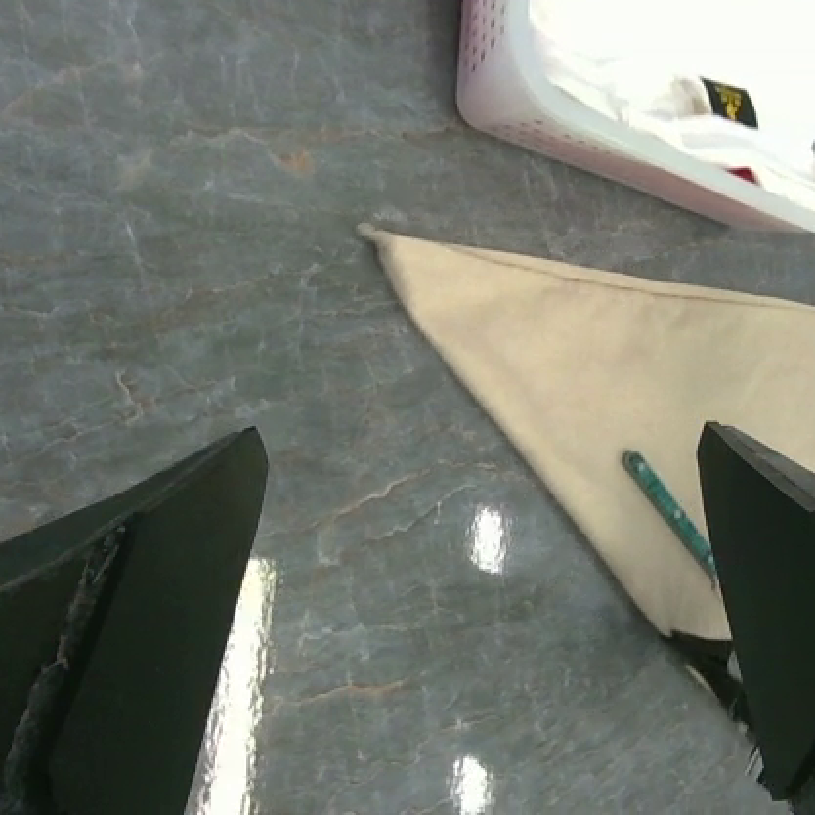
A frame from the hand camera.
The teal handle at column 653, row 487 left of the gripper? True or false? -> false
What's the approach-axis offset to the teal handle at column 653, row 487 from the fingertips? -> 6.6in more.
